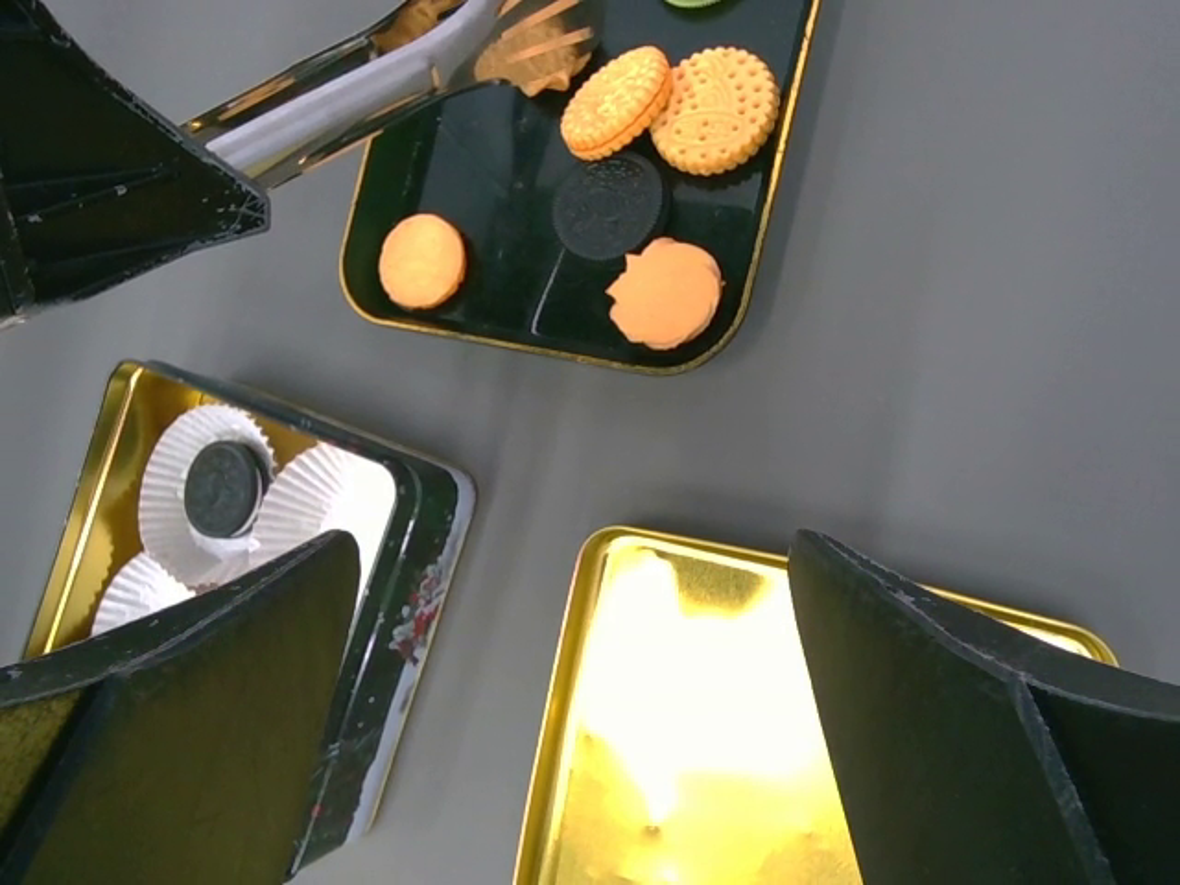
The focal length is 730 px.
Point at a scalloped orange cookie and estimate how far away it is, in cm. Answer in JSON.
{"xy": [719, 118], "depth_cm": 26.6}
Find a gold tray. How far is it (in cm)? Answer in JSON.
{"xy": [683, 773], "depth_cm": 26.4}
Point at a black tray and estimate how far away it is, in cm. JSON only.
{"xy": [482, 161], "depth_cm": 31.9}
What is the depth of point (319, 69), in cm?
23.6
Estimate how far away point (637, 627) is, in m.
0.275
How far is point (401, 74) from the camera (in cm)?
23.2
